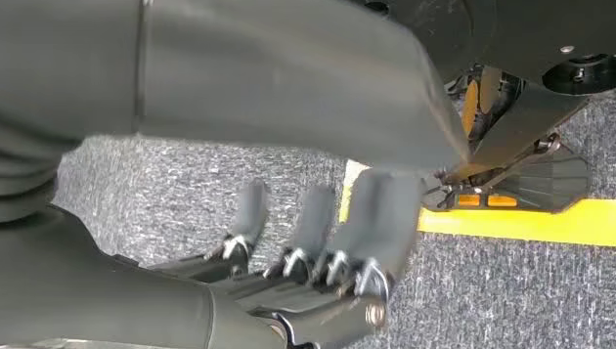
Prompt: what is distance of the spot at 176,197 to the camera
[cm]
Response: 109.7 centimeters

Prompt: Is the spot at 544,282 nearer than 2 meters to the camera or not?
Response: yes

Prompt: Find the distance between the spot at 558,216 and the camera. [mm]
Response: 673 millimeters

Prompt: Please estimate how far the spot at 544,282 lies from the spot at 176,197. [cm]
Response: 85.4 centimeters

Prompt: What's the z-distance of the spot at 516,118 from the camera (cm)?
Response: 37.5 centimeters

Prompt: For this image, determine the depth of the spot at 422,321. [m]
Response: 0.750 meters

